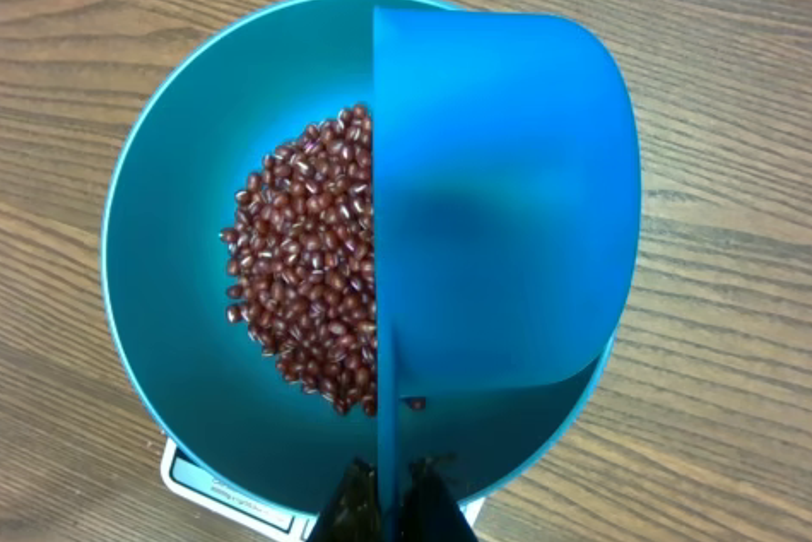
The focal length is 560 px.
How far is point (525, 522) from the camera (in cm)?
27.1
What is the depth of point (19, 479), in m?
0.302
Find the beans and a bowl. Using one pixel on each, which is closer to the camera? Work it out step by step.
Beans: at (301, 276), depth ≈ 22.0 cm
Bowl: at (141, 241), depth ≈ 19.2 cm
Comparison: 19.2 < 22.0
Closer to the camera: bowl
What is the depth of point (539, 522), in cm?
27.0
